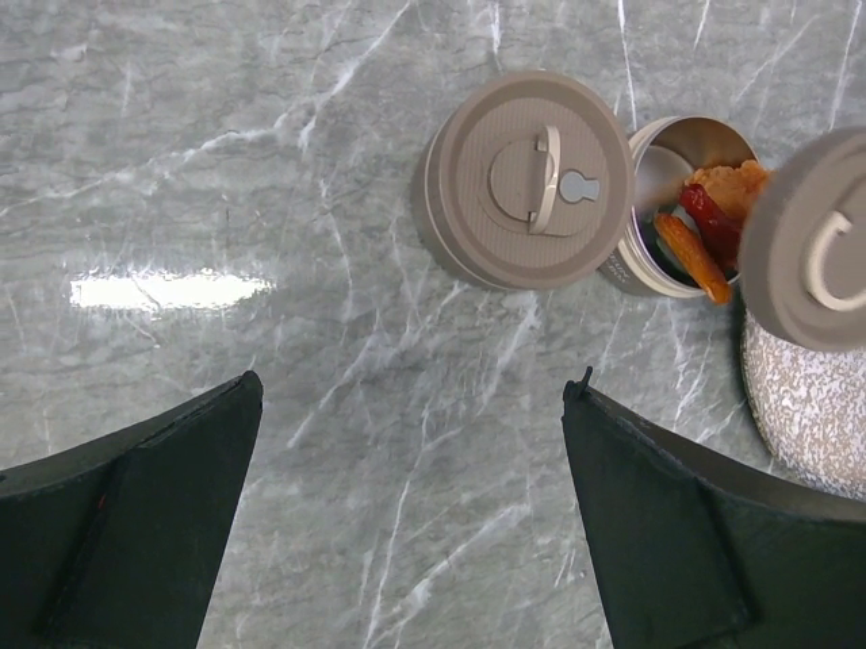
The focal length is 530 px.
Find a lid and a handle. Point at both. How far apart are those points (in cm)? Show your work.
Lid: at (804, 235), depth ≈ 25.8 cm
Handle: at (548, 142), depth ≈ 25.5 cm
Offset in the image plane ≈ 13.4 cm
Depth offset = 25.8 - 25.5 = 0.3 cm
Total distance = √(offset in the image plane² + depth offset²) = √(13.4² + 0.3²) = 13.4 cm
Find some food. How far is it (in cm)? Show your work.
Pixel: (674, 233)
Edge pixels: (662, 214), (728, 301)
Span in the image = √((728 - 662)² + (301 - 214)²) = 109 px
Real span ≈ 6.7 cm
Depth = focal length × real span / span in the image = 530 × 6.7 / 109 = 32.6 cm
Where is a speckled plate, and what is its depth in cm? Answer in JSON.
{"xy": [807, 395], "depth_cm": 42.5}
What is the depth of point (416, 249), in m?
0.332
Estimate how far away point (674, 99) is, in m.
0.386
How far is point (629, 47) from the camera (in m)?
0.373
